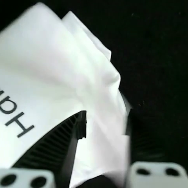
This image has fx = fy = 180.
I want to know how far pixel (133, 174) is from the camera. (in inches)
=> 3.0in.
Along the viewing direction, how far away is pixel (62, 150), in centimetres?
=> 9.4cm.
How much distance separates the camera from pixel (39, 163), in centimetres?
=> 8.4cm.
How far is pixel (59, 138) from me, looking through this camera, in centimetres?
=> 10.3cm.
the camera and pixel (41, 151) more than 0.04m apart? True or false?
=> True.
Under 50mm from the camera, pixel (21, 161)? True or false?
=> False.
